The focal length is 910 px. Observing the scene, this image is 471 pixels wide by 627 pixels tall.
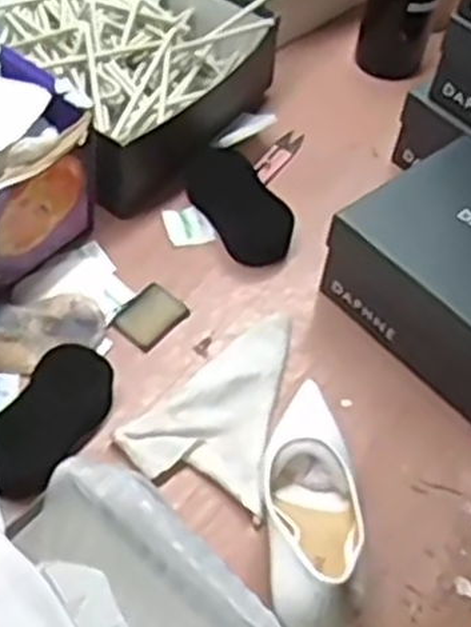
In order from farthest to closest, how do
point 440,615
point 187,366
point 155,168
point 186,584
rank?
point 155,168 → point 187,366 → point 440,615 → point 186,584

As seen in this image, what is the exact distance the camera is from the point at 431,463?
2.462 feet

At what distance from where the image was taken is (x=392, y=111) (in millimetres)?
952

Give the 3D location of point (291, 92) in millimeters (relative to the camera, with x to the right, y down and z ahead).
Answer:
(61, -241, 978)

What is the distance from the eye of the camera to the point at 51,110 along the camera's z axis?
2.476 feet

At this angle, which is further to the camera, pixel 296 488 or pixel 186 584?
pixel 296 488

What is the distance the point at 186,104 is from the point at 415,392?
1.185 feet

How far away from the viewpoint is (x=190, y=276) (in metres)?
0.831

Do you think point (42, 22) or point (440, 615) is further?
point (42, 22)

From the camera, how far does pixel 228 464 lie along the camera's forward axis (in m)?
0.718

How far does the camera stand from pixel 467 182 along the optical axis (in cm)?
80.0

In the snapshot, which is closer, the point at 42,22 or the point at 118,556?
the point at 118,556

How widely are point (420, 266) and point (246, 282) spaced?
18.0 cm

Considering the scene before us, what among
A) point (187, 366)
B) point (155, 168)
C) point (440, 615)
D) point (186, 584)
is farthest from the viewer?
point (155, 168)

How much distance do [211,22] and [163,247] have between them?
28.5cm

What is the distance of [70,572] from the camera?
0.608 metres

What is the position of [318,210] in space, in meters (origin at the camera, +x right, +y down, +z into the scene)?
(0.081, -0.102, 0.893)

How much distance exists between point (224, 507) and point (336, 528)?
0.086 meters

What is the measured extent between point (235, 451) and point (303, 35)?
1.699ft

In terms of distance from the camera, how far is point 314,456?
701 mm

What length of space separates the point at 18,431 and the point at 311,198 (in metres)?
0.388

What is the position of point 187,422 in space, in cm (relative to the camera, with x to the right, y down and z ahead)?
(-3.9, 8.7, 73.4)

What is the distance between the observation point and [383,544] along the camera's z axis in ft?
2.292
